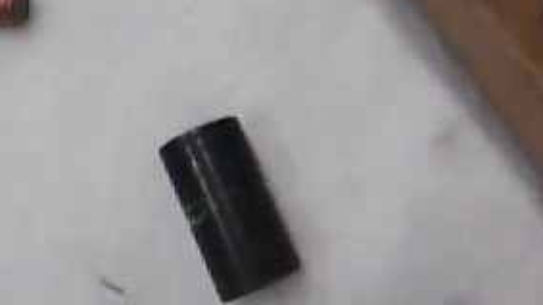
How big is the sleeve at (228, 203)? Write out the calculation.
Physical span ≈ 3.5 cm
Edges: (196, 126), (263, 287)
Apparent span = √((263 − 196)² + (287 − 126)²) = 174 px
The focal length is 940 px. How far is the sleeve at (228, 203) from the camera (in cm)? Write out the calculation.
Depth = focal length × physical span ÷ apparent span = 940 × 3.5 ÷ 174 = 18.9 cm
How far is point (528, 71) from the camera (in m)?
0.152
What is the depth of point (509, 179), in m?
0.198
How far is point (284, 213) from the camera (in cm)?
20.2
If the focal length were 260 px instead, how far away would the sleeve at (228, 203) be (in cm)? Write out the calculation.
Depth = focal length × physical span ÷ apparent span = 260 × 3.5 ÷ 174 = 5.2 cm
